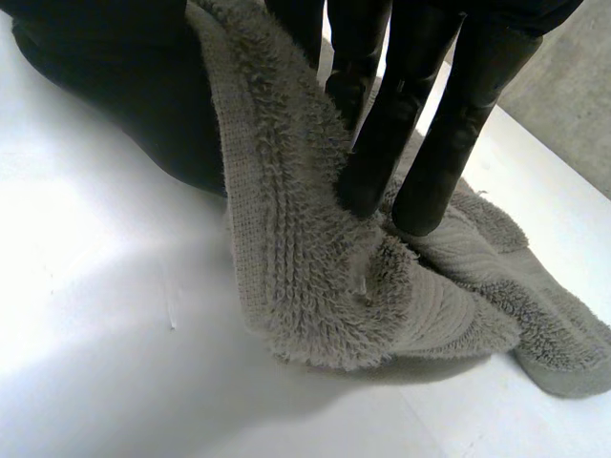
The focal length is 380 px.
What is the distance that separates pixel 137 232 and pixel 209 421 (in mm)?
116

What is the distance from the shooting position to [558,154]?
22.14 inches

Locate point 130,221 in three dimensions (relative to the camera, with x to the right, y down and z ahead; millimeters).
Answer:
(-106, -3, 231)

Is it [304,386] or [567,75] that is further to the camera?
[567,75]

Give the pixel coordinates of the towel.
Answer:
(306,258)

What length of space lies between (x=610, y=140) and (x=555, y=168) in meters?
0.084

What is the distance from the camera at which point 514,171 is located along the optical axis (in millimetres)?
450

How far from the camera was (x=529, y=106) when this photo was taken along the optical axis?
0.578m

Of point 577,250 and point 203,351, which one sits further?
point 577,250

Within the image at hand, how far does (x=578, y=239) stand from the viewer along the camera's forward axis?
0.412 meters

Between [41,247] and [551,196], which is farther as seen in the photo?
[551,196]

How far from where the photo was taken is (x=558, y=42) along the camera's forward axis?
1.754 feet

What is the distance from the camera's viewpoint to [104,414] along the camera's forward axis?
17.7 centimetres

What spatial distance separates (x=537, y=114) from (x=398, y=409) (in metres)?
0.543

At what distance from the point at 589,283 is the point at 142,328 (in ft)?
1.330

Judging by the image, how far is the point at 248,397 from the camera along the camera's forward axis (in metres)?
0.200

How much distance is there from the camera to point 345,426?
207 millimetres

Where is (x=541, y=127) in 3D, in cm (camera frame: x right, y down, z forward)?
(36.8, -15.1, 57.2)
